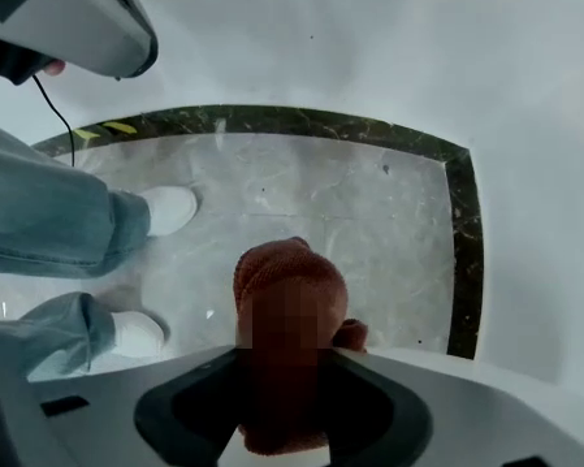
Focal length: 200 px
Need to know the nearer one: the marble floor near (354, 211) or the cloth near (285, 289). The cloth.
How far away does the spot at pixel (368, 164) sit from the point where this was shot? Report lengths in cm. 46.5 cm.
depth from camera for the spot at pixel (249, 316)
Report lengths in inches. 3.9 in.
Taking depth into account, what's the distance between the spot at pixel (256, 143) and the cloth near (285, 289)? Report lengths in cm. 41.8 cm.
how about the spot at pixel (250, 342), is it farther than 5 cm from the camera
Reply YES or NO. YES.
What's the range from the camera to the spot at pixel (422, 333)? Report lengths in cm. 42.6 cm.
